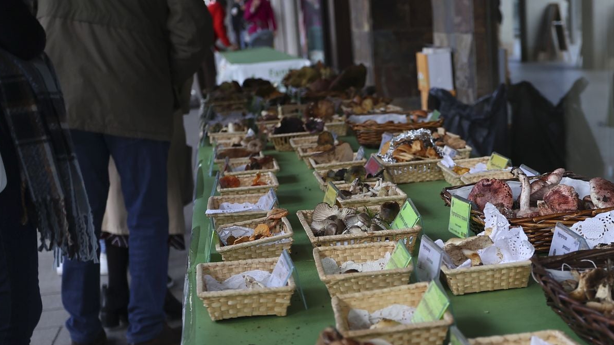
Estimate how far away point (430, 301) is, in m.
1.53
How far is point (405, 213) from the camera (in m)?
2.13
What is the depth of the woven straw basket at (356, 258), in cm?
175.4
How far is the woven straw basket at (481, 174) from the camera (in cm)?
272.2
